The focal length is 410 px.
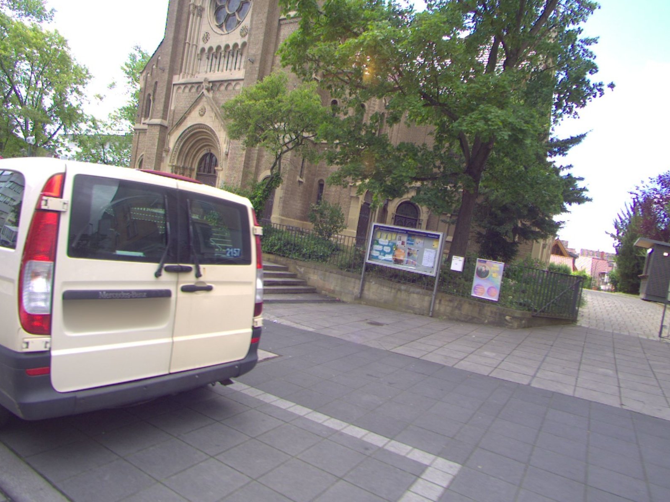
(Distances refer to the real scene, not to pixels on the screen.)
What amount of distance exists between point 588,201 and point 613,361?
1712cm

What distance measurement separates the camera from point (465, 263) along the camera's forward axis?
1198 cm

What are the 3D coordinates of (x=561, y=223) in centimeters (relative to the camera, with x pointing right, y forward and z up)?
(1115, 2006, 130)

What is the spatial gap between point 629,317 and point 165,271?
13.4m

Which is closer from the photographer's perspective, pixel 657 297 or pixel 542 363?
pixel 542 363

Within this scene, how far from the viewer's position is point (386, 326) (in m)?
8.48

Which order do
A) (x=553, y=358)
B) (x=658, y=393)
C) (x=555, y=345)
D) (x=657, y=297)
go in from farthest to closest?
(x=657, y=297)
(x=555, y=345)
(x=553, y=358)
(x=658, y=393)

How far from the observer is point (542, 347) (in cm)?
772

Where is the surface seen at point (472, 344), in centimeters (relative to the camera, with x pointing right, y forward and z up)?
(248, 734, -163)

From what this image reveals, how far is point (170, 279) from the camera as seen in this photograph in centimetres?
289

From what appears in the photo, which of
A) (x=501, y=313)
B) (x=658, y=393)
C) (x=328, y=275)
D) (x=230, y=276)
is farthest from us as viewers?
(x=328, y=275)

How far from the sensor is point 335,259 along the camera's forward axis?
42.9ft

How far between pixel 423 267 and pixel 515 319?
2.47 metres

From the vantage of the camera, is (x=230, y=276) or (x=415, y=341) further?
(x=415, y=341)

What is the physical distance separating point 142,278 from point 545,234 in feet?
79.2

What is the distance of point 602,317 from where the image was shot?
37.4ft

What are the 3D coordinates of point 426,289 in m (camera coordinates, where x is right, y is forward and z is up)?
(2.37, 10.57, -0.97)

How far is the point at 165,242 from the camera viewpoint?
2838 millimetres

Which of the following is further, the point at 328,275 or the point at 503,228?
the point at 503,228

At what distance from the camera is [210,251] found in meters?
3.27

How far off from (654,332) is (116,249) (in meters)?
12.2

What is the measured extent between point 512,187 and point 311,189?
10618mm

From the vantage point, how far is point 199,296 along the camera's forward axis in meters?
3.09
